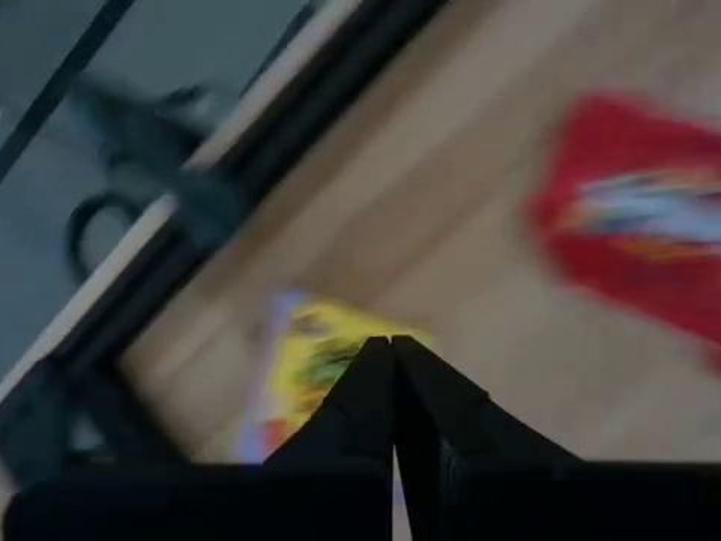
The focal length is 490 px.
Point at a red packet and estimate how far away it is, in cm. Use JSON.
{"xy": [673, 205], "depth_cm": 15.9}
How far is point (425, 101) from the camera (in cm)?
19.1
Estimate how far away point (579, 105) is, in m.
0.17
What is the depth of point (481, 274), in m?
0.19
